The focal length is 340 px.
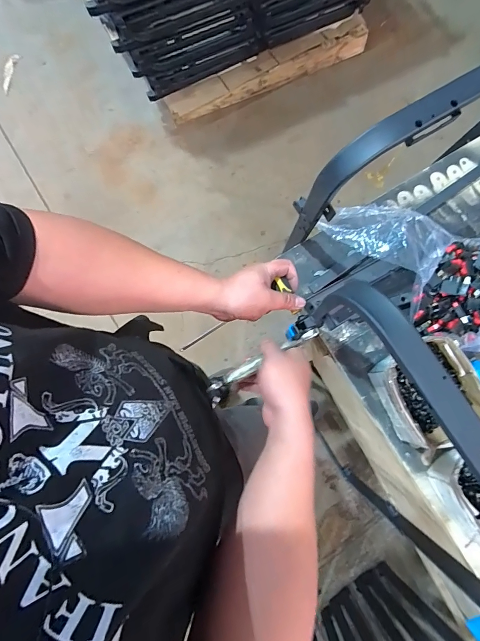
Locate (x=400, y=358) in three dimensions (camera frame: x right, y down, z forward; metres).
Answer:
(0.149, 0.033, 0.297)

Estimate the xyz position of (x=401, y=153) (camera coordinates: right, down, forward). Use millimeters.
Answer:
(745, -770, 1404)

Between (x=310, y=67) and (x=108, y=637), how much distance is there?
193.6 centimetres

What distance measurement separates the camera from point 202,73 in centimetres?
140.4

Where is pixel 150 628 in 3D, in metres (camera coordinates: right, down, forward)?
(-0.053, 0.192, 0.243)

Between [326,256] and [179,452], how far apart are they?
0.452m

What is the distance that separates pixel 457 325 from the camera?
1.803 feet

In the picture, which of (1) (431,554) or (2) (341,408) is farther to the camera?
(2) (341,408)

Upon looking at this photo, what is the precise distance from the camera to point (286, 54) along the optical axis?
1.420 meters

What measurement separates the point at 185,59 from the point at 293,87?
0.538 metres

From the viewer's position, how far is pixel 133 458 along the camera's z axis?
296 millimetres

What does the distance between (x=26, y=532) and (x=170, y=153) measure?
5.242 ft

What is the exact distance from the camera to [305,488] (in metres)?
0.353

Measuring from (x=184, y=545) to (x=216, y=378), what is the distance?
3.488 ft

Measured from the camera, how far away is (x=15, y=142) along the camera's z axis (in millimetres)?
1659

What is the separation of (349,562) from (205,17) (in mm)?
2038

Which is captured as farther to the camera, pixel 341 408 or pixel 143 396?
pixel 341 408

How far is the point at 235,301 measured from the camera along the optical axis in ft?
1.489

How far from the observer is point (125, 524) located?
0.848 feet

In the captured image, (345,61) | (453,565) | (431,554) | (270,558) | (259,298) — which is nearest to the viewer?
(270,558)

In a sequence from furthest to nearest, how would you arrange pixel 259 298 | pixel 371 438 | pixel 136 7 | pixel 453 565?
pixel 136 7 → pixel 371 438 → pixel 453 565 → pixel 259 298

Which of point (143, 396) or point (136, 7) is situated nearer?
point (143, 396)

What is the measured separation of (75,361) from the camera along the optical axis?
0.331m
